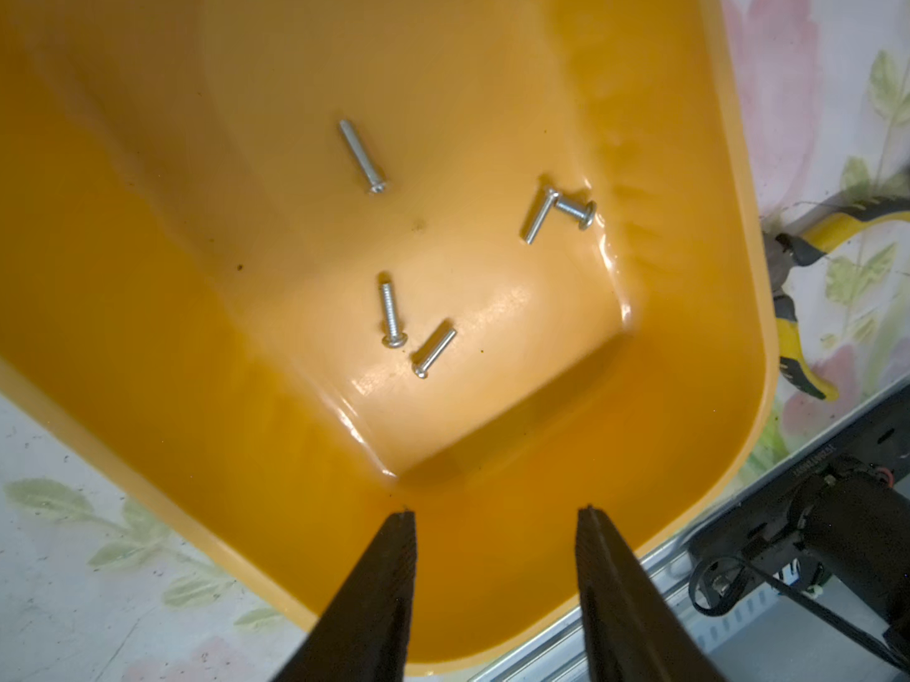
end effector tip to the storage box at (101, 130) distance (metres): 0.148
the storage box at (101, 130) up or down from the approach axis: up
